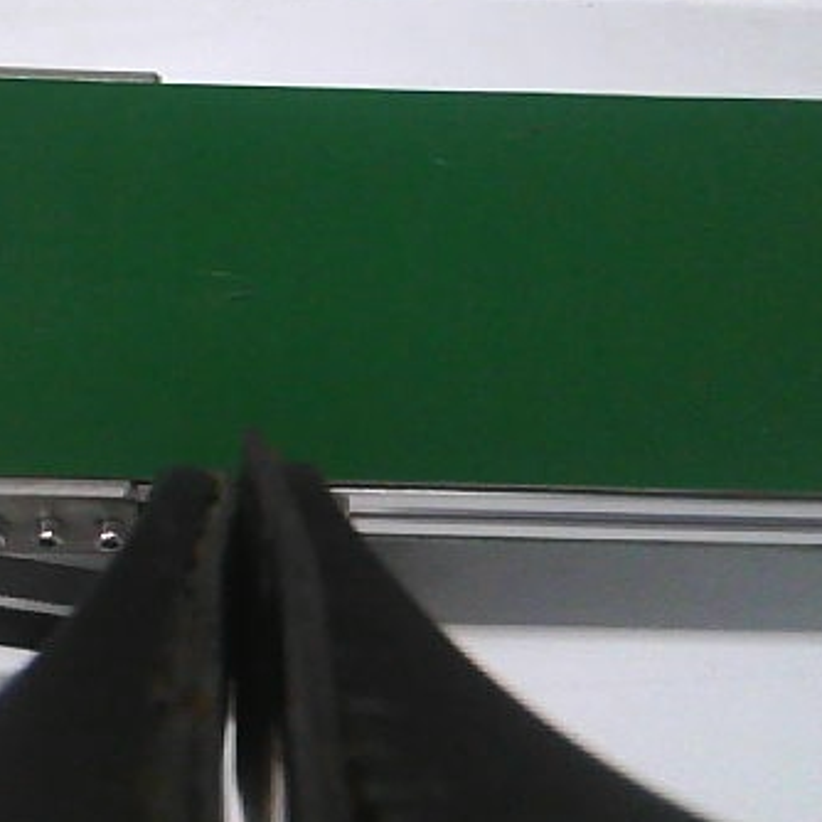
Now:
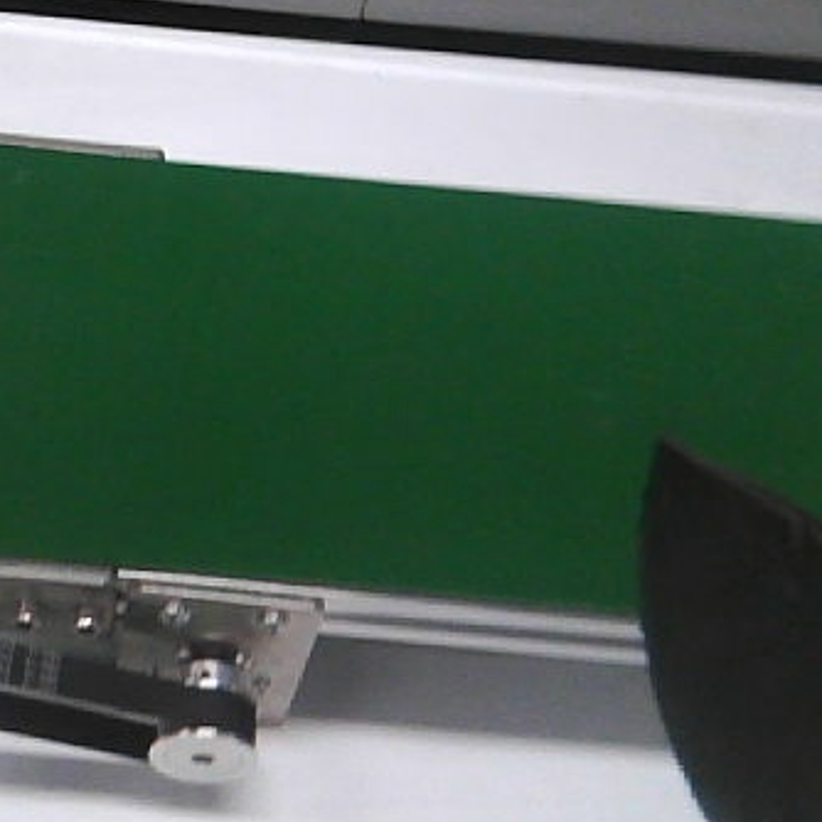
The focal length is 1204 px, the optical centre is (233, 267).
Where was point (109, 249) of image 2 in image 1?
[111, 173]
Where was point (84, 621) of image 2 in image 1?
[107, 535]
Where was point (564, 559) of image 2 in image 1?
[594, 450]
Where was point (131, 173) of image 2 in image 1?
[128, 98]
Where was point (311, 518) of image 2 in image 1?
[332, 424]
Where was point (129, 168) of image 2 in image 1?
[125, 93]
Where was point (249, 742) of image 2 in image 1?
hidden
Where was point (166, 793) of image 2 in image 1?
hidden
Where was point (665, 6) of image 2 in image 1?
out of view
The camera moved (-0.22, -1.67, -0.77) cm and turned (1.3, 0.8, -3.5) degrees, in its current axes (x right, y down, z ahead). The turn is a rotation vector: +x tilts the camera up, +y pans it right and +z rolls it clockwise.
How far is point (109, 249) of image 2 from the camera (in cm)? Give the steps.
Same point in image 1: (111, 173)
Lens distortion: small
Corrected for the turn = (111, 173) rotated by (-1.3, -0.8, 3.5) degrees = (99, 193)
Shift in y = 193 - 249 = -56 px
Pixels from centre = 193 - 267 = -74 px
Depth = (focal length · move down - pixels from centre · move ahead) / shift = (1204 · (-1.67) - (-74) · (-0.77)) / (-56) = (-2010.68 - 56.98) / (-56) = -2067.66 / (-56) = 36.9 cm
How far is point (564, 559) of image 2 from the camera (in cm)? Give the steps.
Same point in image 1: (594, 450)
Lens distortion: small
Corrected for the turn = (594, 450) rotated by (-1.3, -0.8, 3.5) degrees = (564, 498)
Shift in y = 498 - 559 = -61 px
Pixels from centre = 498 - 267 = 231 px
Depth = (focal length · move down - pixels from centre · move ahead) / shift = (1204 · (-1.67) - 231 · (-0.77)) / (-61) = (-2010.68 - (-177.87)) / (-61) = -1832.81 / (-61) = 30.0 cm
